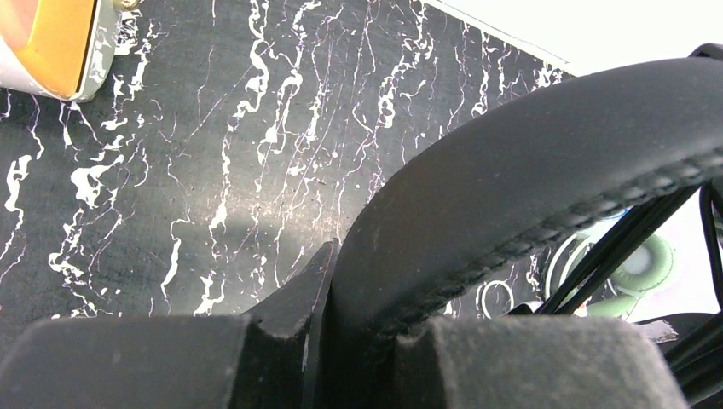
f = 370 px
- Is it the spot at pixel 208,371 or the spot at pixel 188,115 that's closer to the camera?
- The spot at pixel 208,371
- please estimate depth for the spot at pixel 569,30
(in centimeters)
- Approximately 59.0 cm
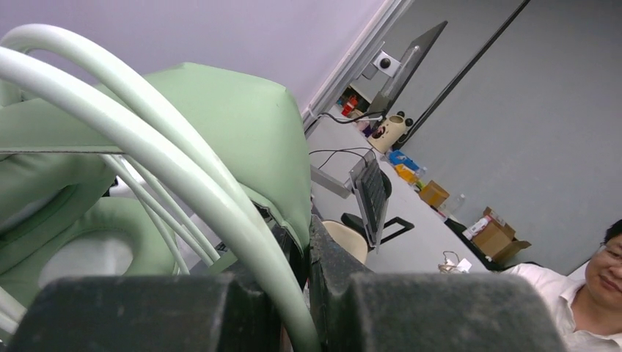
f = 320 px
- Is it the spot at pixel 194,34 or the spot at pixel 540,49 that's closer to the camera?
- The spot at pixel 194,34
- please estimate depth for the spot at pixel 235,320
(in centimeters)
- Approximately 3.9 cm
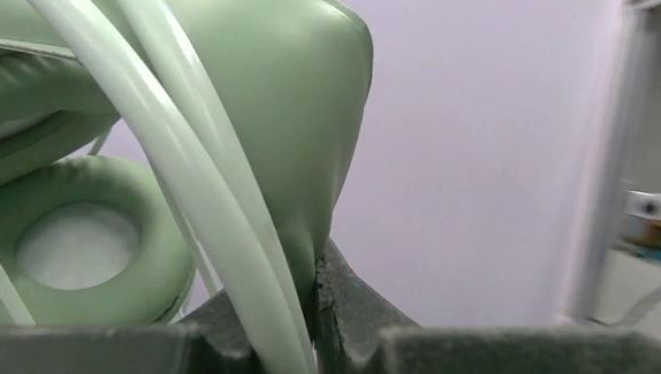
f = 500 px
- Is it the spot at pixel 370,321 or the spot at pixel 561,266 that's closer to the camera?
- The spot at pixel 370,321
- please estimate depth for the spot at pixel 349,213
(in centimeters)
- Approximately 71.5 cm
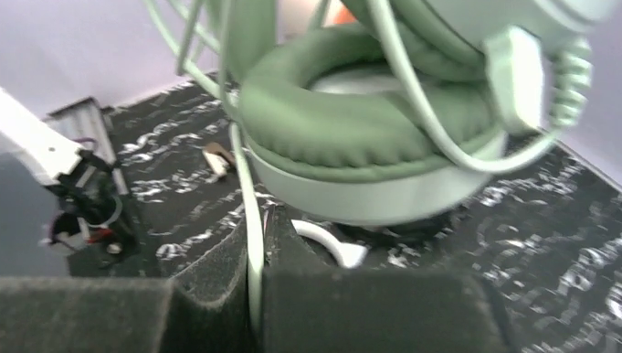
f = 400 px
- Is it the spot at pixel 586,254 or the spot at pixel 58,90 that's closer to the camera?
- The spot at pixel 586,254
- please estimate depth for the spot at pixel 43,64
(in centimeters)
- Approximately 73.6 cm
